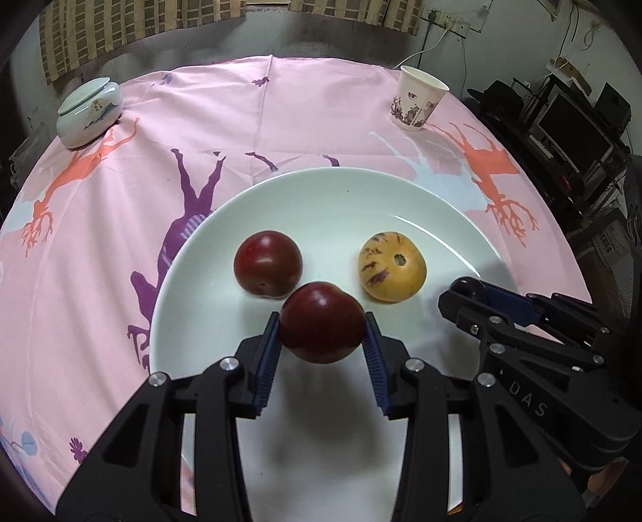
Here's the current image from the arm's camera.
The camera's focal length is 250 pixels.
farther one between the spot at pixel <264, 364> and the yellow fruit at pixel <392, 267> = The yellow fruit at pixel <392, 267>
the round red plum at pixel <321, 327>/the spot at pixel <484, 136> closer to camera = The round red plum at pixel <321, 327>
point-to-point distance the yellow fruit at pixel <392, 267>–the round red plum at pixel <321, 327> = 6.4 centimetres
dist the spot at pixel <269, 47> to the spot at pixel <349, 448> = 107.5 centimetres
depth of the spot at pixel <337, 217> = 18.5 centimetres
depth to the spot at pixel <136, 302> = 13.3 centimetres
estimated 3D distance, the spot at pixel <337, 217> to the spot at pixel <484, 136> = 34.9 centimetres
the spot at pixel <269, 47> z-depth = 67.1 centimetres
